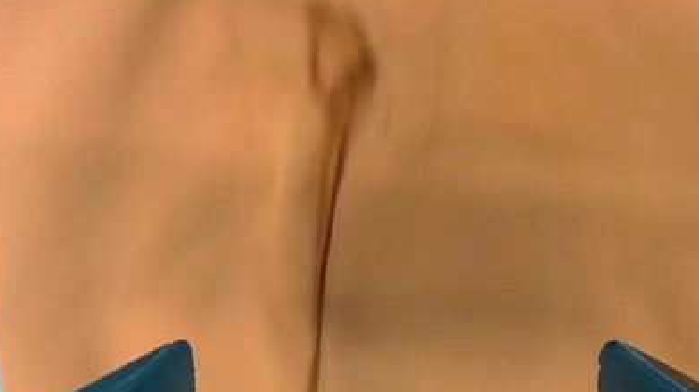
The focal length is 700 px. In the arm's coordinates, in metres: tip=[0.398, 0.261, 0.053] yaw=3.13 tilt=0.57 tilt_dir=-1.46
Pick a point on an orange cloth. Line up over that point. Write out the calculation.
Orange cloth: at (396, 122)
Where the gripper would land: (407, 302)
Gap right in the image ≈ -0.002 m
Gap up in the image ≈ 0.046 m
Image right, in the arm's axes = (cos(yaw), sin(yaw)) = (cos(3.13), sin(3.13)) = (-1.000, 0.012)
Image up, in the arm's axes = (-sin(yaw), cos(yaw)) = (-0.012, -1.000)
Move = gap right × image right + gap up × image up = -0.002 × (-1.000, 0.012) + 0.046 × (-0.012, -1.000) = (0.001, -0.046) m
New position = tip + move = (0.398, 0.261) + (0.001, -0.046) = (0.399, 0.215) m
Length of the move = √(0.001² + (-0.046)²) = 0.046 m
Lined up before the move (within 0.02 m)? 0.046 ≥ 0.02, so no
